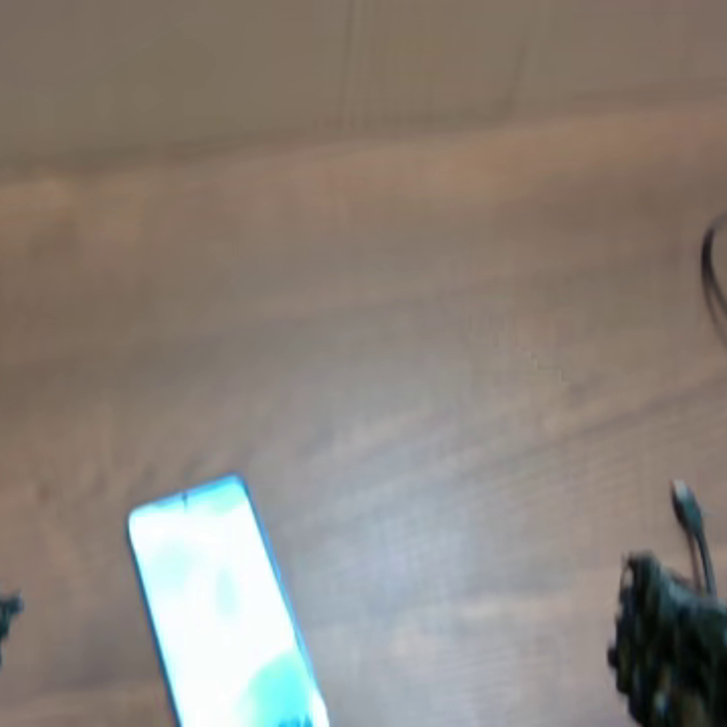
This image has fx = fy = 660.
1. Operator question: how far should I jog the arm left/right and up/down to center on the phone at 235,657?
left 1.7 inches, down 9.1 inches
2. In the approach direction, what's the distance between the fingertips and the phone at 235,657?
7.2 inches
